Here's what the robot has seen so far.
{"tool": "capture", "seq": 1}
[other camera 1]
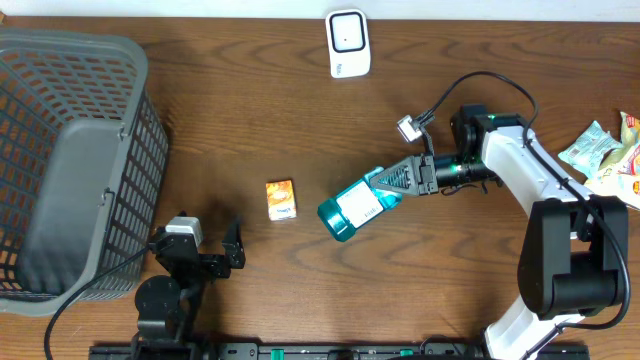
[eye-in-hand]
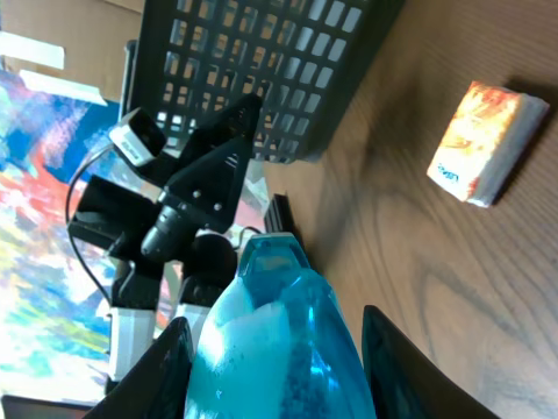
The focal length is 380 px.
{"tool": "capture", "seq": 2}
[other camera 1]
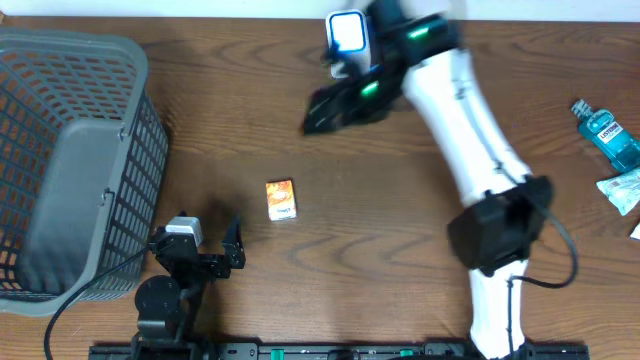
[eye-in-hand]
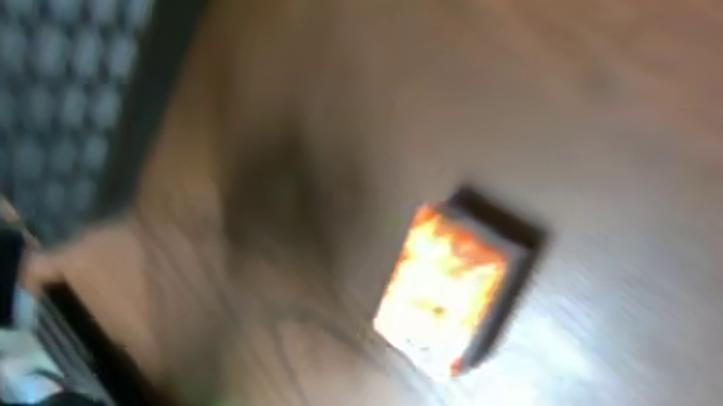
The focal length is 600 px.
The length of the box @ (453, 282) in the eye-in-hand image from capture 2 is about 3 in.
